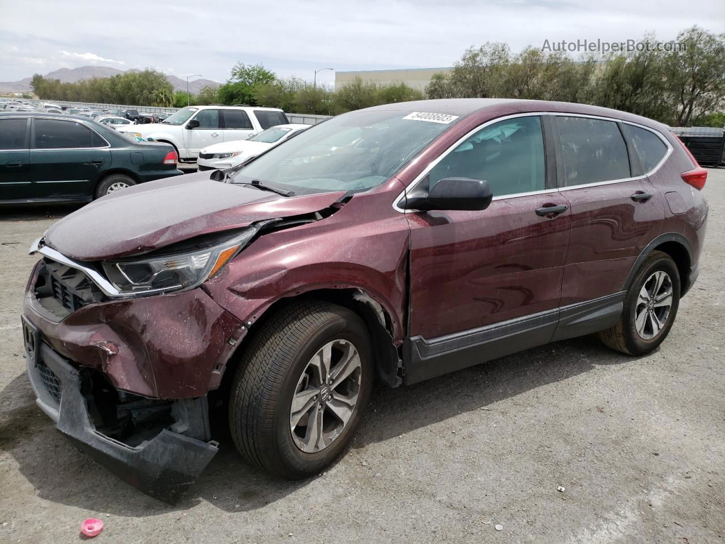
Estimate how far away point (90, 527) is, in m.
2.44
